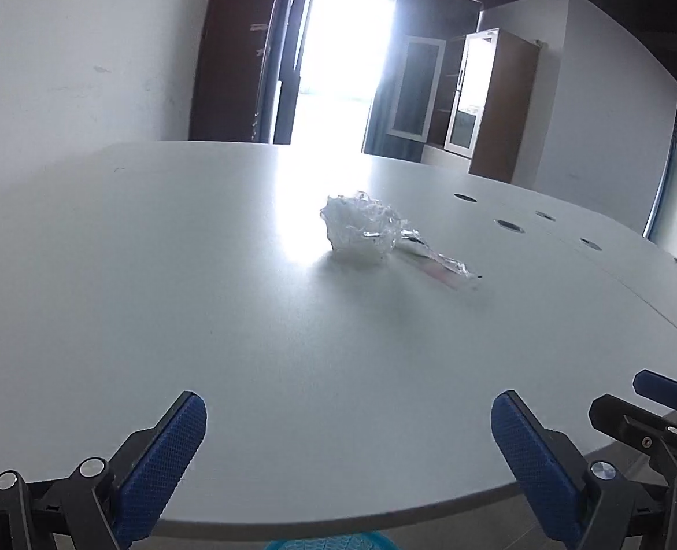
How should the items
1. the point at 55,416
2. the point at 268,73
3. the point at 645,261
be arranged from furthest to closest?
the point at 268,73 > the point at 645,261 > the point at 55,416

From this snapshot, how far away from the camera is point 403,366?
0.231m

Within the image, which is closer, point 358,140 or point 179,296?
point 179,296

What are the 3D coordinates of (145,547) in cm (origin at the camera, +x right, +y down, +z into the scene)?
(-46.9, 63.3, 56.1)

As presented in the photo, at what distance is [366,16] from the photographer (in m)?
2.808

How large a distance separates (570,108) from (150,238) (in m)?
2.706

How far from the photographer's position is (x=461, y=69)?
2.452 meters

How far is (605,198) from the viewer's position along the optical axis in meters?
2.268

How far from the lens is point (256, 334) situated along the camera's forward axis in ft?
0.782

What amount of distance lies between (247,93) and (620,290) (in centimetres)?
233.3

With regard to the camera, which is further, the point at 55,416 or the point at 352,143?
the point at 352,143

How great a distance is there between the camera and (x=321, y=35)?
2910 millimetres

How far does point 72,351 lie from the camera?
0.608ft

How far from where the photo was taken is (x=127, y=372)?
0.183 meters

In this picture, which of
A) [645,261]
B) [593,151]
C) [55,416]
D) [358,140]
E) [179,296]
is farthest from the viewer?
[358,140]

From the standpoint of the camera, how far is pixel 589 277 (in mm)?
486

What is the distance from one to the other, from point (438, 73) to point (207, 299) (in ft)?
10.692

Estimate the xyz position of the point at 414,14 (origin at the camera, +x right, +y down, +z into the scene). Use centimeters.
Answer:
(68.6, -247.5, 264.5)

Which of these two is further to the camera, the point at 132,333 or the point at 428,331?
the point at 428,331

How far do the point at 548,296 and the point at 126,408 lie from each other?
435 mm

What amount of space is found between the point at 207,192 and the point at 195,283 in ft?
0.963

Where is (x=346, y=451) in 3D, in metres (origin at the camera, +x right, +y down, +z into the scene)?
(0.003, 0.089, 0.164)

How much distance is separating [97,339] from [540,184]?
104.73 inches
